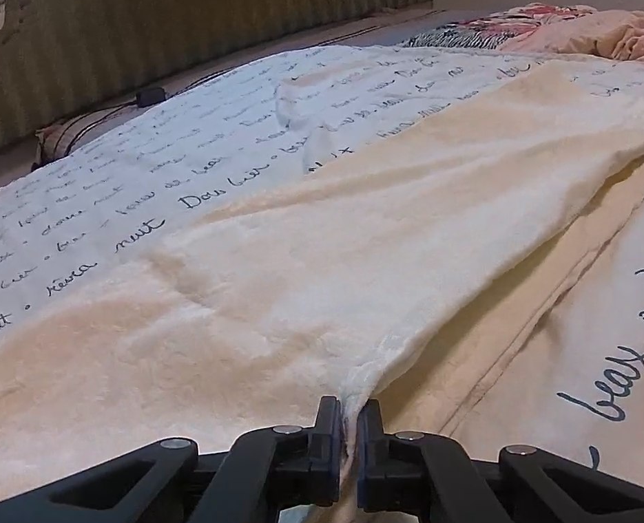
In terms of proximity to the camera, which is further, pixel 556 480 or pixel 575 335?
pixel 575 335

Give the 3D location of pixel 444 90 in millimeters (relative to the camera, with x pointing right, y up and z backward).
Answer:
(121, 174, -490)

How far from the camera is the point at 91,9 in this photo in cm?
126.1

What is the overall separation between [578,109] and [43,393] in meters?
0.428

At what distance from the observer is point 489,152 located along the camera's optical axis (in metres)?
0.322

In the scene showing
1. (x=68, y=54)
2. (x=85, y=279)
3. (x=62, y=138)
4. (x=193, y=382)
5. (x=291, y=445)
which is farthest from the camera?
(x=68, y=54)

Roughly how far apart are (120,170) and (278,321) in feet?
1.200

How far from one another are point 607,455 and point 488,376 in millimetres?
51

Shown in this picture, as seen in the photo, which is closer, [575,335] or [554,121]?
[575,335]

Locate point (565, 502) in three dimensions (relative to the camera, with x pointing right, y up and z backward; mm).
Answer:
(38, -38, -68)

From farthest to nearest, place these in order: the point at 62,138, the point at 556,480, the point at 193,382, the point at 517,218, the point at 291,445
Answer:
the point at 62,138 → the point at 517,218 → the point at 193,382 → the point at 291,445 → the point at 556,480

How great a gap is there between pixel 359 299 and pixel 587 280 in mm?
100

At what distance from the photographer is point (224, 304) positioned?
0.767 feet

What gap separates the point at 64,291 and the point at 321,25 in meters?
1.752

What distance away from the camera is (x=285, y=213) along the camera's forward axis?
301 mm

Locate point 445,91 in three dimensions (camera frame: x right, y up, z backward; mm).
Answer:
(121, 171, -483)

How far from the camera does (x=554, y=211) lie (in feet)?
0.787

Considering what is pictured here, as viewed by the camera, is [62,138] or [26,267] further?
[62,138]

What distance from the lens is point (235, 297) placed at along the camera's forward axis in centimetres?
23.7

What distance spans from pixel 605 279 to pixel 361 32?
4.777 ft

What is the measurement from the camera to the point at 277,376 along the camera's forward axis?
0.185m

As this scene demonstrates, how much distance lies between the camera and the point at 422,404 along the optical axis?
159mm

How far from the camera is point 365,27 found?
1604 mm
